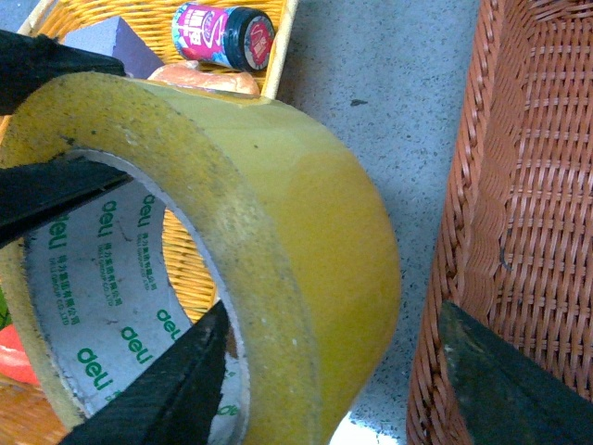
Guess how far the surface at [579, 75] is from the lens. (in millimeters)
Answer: about 238 mm
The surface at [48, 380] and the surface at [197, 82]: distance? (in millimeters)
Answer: about 236 mm
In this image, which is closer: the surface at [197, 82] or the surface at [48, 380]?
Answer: the surface at [48, 380]
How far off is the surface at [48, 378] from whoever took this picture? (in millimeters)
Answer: about 110 mm
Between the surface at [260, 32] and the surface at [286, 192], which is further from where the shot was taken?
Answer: the surface at [260, 32]
